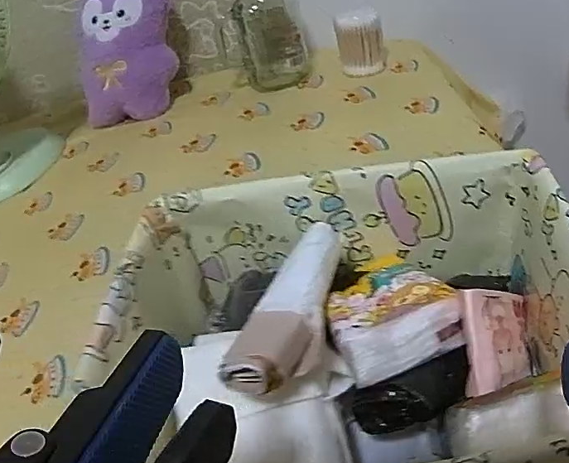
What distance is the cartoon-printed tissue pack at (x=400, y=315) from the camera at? around 18 cm
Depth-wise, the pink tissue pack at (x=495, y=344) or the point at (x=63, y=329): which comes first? the pink tissue pack at (x=495, y=344)
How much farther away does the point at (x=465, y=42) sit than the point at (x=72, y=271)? around 29 cm
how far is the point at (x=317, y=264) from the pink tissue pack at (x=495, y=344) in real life around 8 cm
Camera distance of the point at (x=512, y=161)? around 23 cm
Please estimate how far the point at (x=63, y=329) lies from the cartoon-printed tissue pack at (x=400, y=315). around 27 cm
